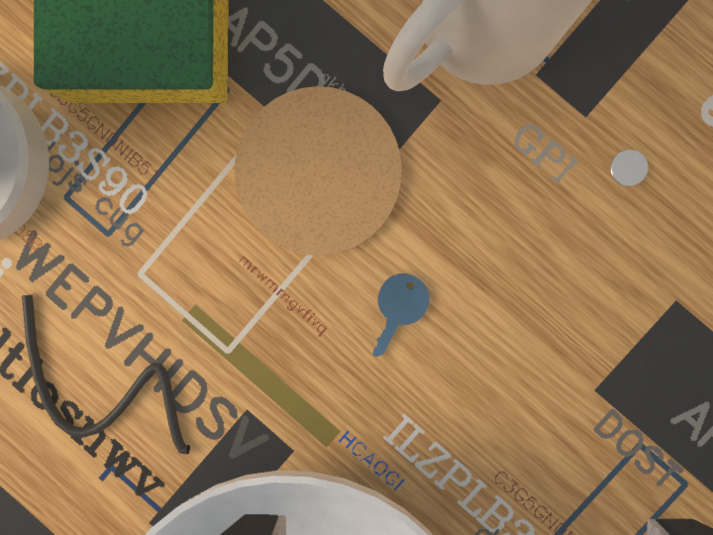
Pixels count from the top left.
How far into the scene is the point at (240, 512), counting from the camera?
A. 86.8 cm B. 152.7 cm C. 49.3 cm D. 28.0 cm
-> D.
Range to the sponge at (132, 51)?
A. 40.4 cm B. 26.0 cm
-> B.
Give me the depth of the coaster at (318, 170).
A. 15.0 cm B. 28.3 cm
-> B.
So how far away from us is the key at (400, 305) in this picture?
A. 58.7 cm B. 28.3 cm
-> B.
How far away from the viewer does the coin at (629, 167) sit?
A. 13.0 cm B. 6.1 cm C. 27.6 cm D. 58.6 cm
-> C.
